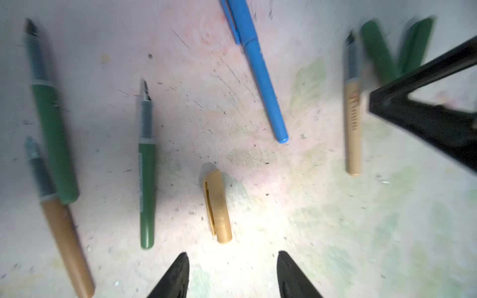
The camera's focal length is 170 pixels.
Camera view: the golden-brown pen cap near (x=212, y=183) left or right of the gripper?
Left
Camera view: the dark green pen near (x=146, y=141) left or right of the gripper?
Left
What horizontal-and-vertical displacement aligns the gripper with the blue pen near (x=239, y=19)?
0.5 cm to the right and 11.9 cm up
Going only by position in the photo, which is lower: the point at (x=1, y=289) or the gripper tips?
The point at (x=1, y=289)
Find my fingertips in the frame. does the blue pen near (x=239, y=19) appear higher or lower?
Higher
